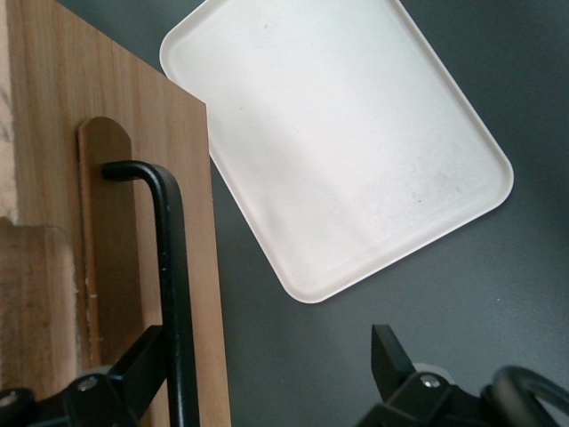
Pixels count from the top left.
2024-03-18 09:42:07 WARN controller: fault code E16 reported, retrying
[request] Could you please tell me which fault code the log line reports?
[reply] The log line reports fault code E16.
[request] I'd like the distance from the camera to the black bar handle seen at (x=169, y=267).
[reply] 0.135 m.
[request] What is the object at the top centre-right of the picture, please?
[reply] It is a white rectangular tray with rounded corners.
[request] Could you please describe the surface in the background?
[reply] A plain, dark grey surface.
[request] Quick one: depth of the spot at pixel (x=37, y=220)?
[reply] 0.124 m.
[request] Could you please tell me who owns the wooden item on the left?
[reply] Sorry, the photo can't show that.
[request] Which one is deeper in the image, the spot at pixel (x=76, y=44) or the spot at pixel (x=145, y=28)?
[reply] The spot at pixel (x=145, y=28).
